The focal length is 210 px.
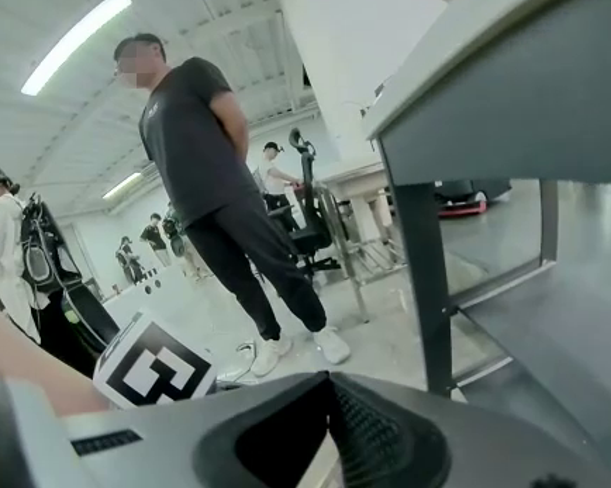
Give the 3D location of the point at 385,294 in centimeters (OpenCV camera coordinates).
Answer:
(49.1, 31.2, 122.4)

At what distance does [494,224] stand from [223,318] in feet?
7.064

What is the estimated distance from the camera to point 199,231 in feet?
2.809

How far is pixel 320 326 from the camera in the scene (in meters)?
0.962

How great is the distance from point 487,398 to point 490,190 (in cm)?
134.2

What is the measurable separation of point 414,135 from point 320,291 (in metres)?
1.511

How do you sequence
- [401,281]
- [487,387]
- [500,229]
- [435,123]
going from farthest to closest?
[401,281] > [500,229] > [487,387] > [435,123]

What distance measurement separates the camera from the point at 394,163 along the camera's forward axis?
0.870 feet

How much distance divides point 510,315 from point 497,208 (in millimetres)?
1256

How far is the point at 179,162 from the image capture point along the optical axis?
74.9 cm

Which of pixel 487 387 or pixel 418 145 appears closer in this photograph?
pixel 418 145

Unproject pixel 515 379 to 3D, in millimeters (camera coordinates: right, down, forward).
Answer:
(496, 314, 294)

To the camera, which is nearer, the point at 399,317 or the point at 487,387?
the point at 487,387

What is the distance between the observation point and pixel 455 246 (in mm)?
819

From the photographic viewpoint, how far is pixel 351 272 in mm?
971

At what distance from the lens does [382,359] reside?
759 millimetres

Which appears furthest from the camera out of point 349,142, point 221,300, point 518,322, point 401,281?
point 221,300

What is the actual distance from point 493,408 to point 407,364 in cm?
42.2

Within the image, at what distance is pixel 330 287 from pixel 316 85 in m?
1.623

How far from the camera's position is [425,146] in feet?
0.579

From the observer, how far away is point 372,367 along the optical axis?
0.740 m

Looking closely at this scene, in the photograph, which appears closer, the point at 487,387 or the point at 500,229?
the point at 487,387

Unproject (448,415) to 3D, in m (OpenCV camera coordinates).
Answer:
(0.052, 0.063, 0.052)
